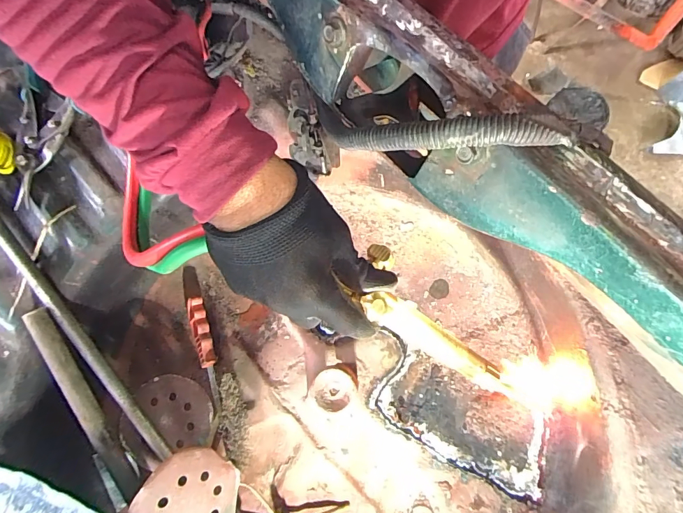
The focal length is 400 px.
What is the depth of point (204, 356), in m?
0.524
